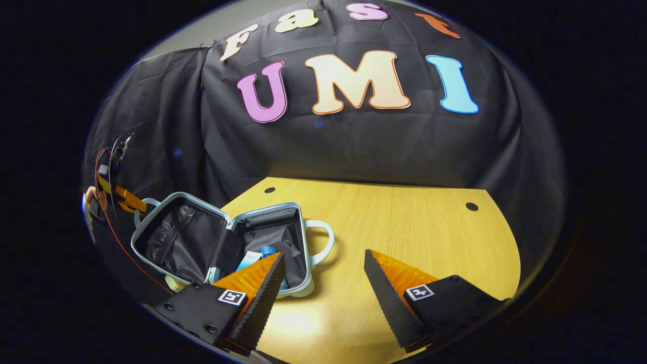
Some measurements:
Operator: Find which of the table at pixel (404, 227) and pixel (274, 173) lies farther from the camera.
Robot: pixel (274, 173)
Operator: Find the real distance, not the image one, between pixel (295, 272) and the table at pixel (404, 227). In millimetres, please.
Robot: 329
Operator: Tell me if pixel (408, 216) is nearer to the camera than 300 millimetres. Yes or no?
Robot: No
Operator: Which object lies further away from the lens, pixel (295, 272) or pixel (210, 113)?
Robot: pixel (210, 113)
